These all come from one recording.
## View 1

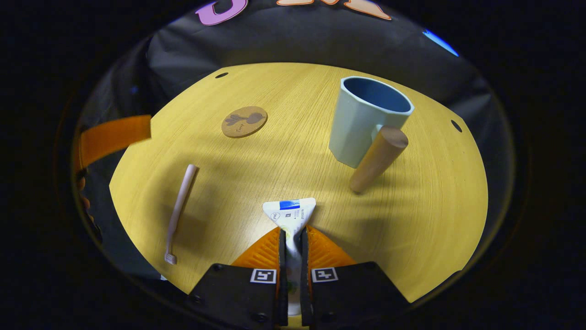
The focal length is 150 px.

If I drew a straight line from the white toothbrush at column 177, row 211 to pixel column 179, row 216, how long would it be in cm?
1.0 centimeters
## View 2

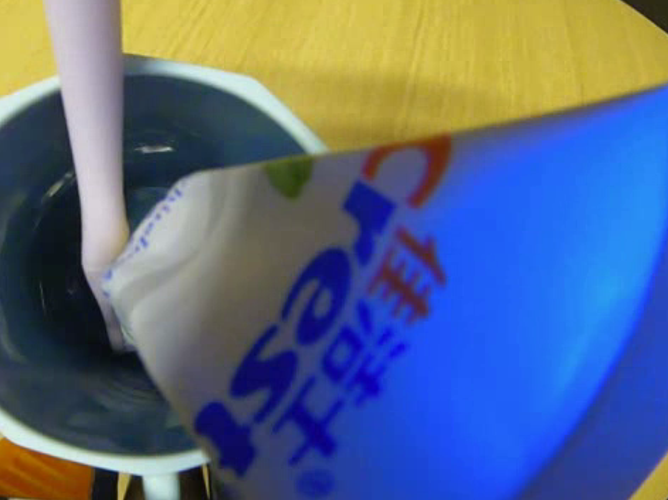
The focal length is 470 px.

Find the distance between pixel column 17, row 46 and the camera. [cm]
18.2 centimeters
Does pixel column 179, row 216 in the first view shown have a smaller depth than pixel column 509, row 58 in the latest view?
Yes
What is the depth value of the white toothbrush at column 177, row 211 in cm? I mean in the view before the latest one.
15.6 centimeters
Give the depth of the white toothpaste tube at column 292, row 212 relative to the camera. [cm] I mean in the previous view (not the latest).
13.5 centimeters
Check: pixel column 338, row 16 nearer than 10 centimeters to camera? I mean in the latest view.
No
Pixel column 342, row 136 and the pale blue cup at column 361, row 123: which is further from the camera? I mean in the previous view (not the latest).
Pixel column 342, row 136
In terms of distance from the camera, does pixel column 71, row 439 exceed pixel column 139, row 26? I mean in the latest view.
No
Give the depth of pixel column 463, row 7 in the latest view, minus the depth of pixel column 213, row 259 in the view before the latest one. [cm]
13.6 centimeters
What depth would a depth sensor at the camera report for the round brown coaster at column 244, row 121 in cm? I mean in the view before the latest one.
23.4 centimeters
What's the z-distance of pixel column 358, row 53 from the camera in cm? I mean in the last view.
23.4 centimeters
